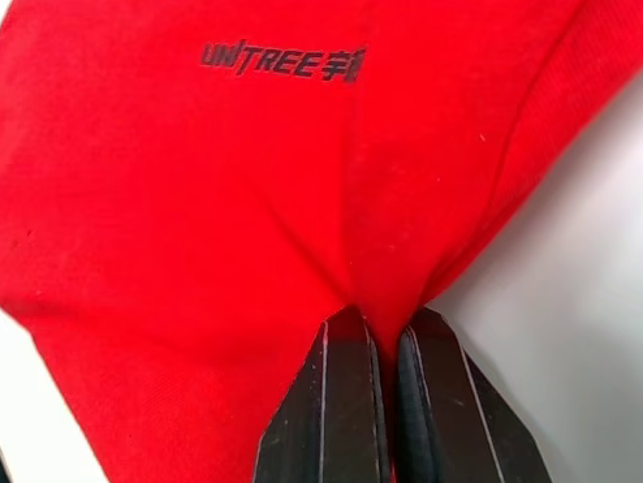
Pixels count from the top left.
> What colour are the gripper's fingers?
Black or very dark brown
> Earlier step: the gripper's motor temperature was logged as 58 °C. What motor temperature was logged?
The logged motor temperature was 58 °C.
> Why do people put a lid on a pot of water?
A lid keeps the heat in, so the water boils sooner.
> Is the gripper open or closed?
The gripper is nearly closed, pinching some fabric between its fingers.
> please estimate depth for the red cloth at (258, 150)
About 122 millimeters.
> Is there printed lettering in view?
Yes, there is printed lettering on the fabric.
